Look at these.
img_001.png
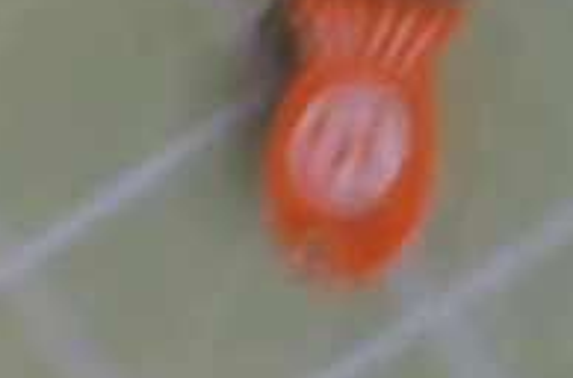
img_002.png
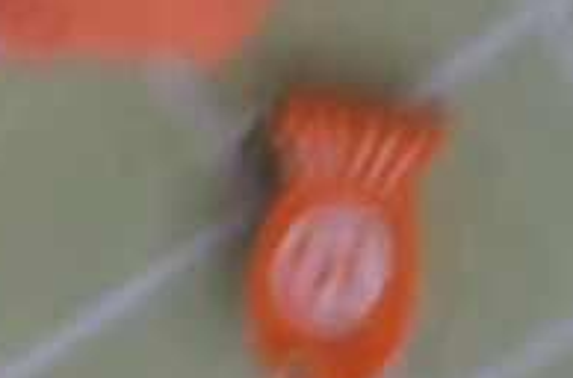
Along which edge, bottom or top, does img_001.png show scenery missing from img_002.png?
Bottom
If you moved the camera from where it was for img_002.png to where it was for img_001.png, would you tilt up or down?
Down
